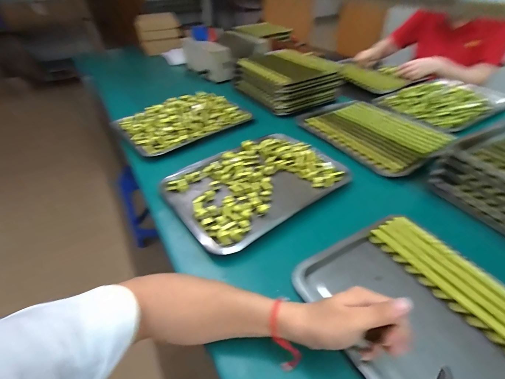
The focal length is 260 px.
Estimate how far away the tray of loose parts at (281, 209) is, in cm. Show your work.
Edge pixels: (190, 231), (318, 150)
Real size ≈ 35.4 cm
Apparent size = √((318 - 190)² + (231 - 150)²) = 151 px
Distance = focal length · real size / apparent size = 260 · 35.4 / 151 = 61.0 cm
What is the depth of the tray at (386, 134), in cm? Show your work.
Edge pixels: (301, 116), (424, 163)
Real size ≈ 39.2 cm
Apparent size = √((424 - 301)² + (163 - 116)²) = 132 px
Distance = focal length · real size / apparent size = 260 · 39.2 / 132 = 77.2 cm
